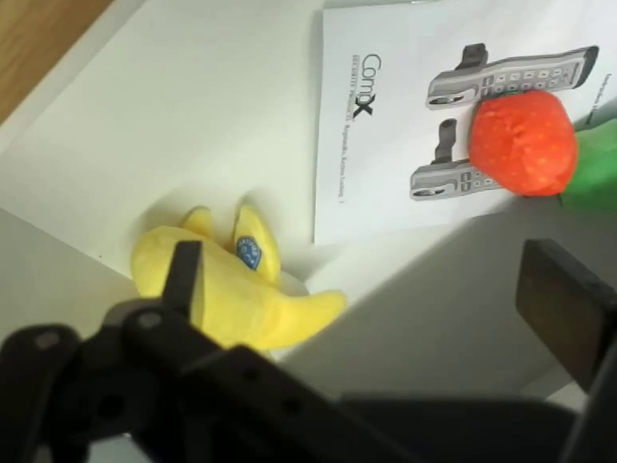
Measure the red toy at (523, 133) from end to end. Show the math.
Real span ≈ 5.3 cm
Opposite edges: (523, 93), (523, 195)
Span in pixels = 195 − 93 = 102 px
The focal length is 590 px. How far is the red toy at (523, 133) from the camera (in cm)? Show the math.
Depth = focal length × real span ÷ span in pixels = 590 × 5.3 ÷ 102 = 30.7 cm
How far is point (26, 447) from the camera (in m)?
0.083
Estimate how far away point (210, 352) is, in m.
0.101
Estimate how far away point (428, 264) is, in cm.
35.5
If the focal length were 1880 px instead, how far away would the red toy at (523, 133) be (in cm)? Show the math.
Depth = focal length × real span ÷ span in pixels = 1880 × 5.3 ÷ 102 = 97.7 cm
